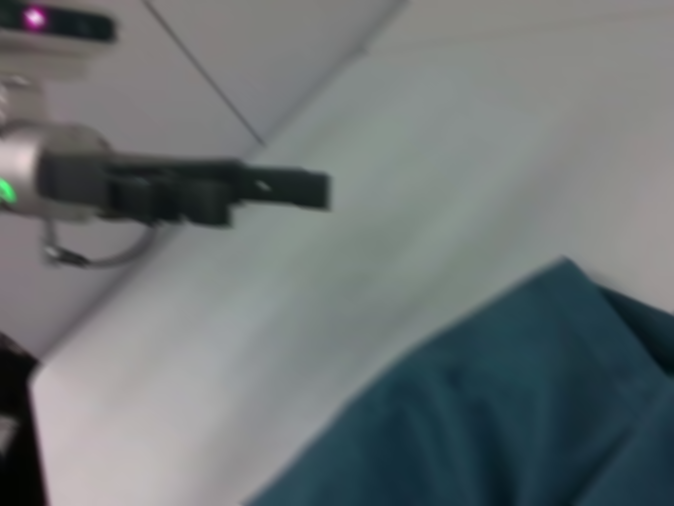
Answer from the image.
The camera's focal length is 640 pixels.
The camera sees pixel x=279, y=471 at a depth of 37.2 centimeters.
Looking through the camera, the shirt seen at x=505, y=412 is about 29.8 centimeters away.
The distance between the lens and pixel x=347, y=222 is 54.5 centimeters.
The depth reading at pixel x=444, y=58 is 67.1 centimeters.
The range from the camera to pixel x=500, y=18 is 65.2 centimeters.
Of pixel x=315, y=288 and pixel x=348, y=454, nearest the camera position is pixel x=348, y=454.
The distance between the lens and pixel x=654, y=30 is 45.9 centimeters.
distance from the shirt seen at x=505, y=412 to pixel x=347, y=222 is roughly 27.7 centimeters
